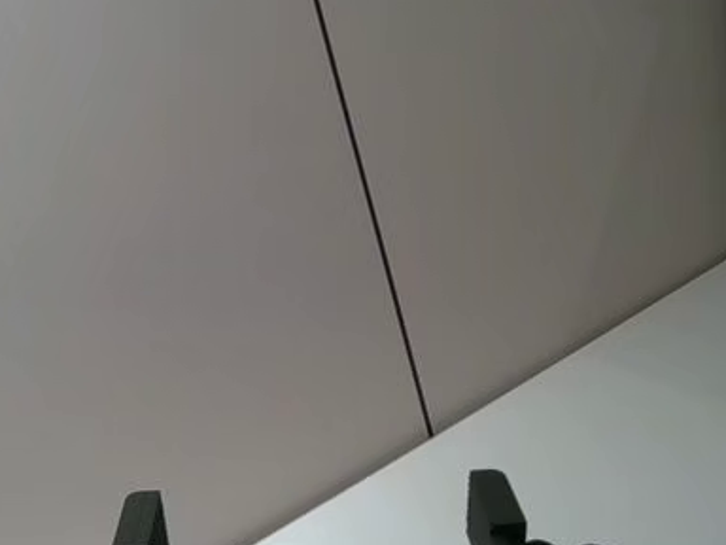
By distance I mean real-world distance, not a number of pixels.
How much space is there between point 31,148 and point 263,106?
15.3 cm

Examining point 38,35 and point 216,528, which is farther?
point 216,528

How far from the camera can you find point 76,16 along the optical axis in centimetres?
41.7

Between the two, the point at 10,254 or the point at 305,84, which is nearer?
the point at 10,254

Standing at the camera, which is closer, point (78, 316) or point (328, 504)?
point (78, 316)

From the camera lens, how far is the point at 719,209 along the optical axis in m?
0.768

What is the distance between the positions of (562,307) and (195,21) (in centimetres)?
39.9

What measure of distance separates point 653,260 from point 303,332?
37.1 centimetres

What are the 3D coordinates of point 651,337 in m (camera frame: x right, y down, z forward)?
(0.247, 0.056, 0.675)

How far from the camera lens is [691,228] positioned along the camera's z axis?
2.456ft

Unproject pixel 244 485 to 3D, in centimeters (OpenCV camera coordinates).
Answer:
(-8.4, 15.1, 52.5)

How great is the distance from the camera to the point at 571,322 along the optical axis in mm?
682

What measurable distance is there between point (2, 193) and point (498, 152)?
37.3 cm

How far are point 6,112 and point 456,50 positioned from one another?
1.074 ft

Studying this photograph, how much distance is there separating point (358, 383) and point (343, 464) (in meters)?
0.064

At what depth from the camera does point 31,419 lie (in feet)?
1.425

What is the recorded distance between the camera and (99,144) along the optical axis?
1.425 ft

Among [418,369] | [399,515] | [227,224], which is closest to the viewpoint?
[227,224]

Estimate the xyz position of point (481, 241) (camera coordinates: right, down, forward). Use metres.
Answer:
(0.093, -0.025, 0.611)

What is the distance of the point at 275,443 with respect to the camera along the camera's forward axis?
0.534 meters

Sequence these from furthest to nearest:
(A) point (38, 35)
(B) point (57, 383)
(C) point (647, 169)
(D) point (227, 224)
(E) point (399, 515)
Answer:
1. (C) point (647, 169)
2. (E) point (399, 515)
3. (D) point (227, 224)
4. (B) point (57, 383)
5. (A) point (38, 35)

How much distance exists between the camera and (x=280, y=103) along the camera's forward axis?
0.496 m

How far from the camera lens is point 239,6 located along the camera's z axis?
0.470 metres
